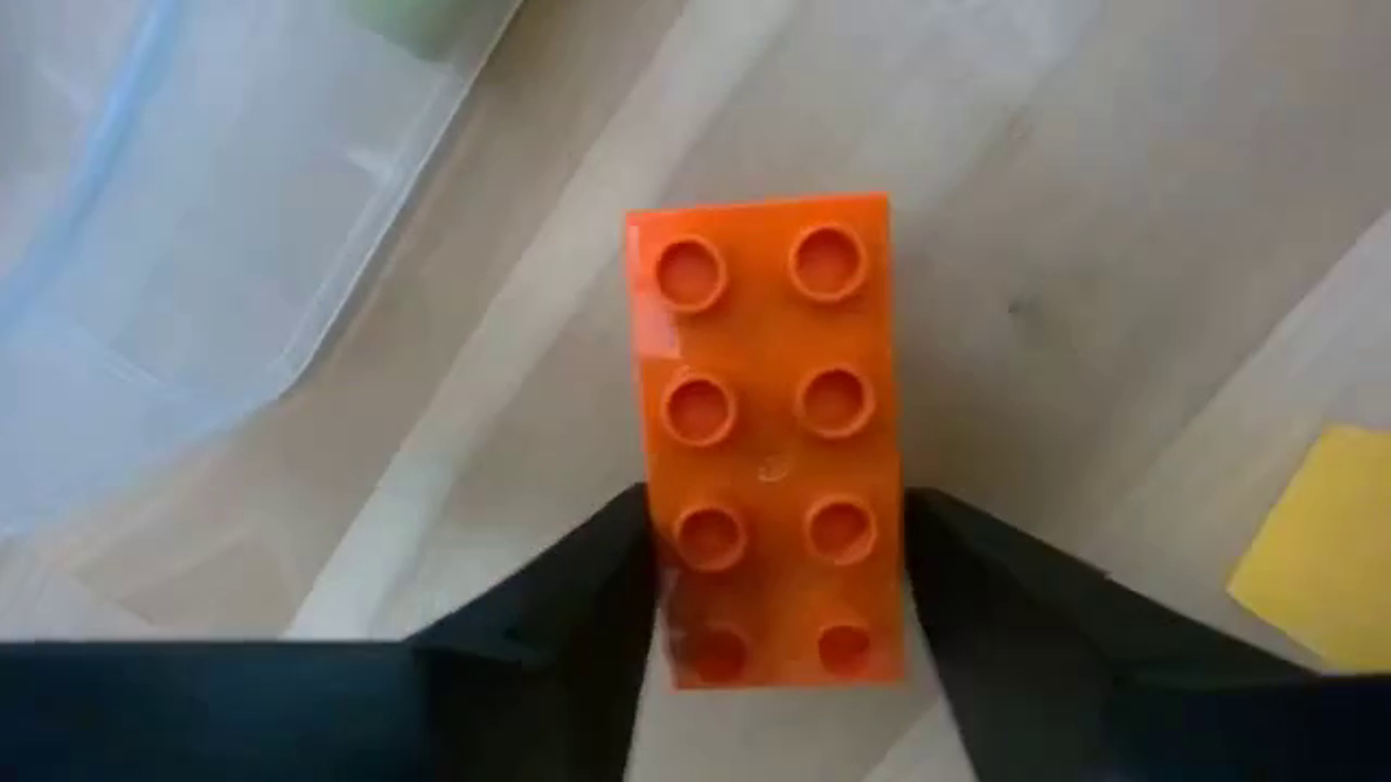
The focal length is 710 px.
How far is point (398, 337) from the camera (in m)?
0.107
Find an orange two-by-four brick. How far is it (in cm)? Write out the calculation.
Pixel: (755, 274)
Endpoints: (755, 204), (778, 684)
Size in pixels = √((778 − 755)² + (684 − 204)²) = 481 px
Physical size ≈ 6.0 cm
Distance from the camera = focal length × physical size ÷ size in pixels = 710 × 6.0 ÷ 481 = 8.9 cm
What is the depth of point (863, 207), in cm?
7.9
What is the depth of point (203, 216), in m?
0.104
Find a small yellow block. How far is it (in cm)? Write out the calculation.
Pixel: (1311, 583)
Endpoints: (1309, 452), (1309, 648)
Size in pixels = 648 − 452 = 196 px
Physical size ≈ 2.8 cm
Distance from the camera = focal length × physical size ÷ size in pixels = 710 × 2.8 ÷ 196 = 10.1 cm
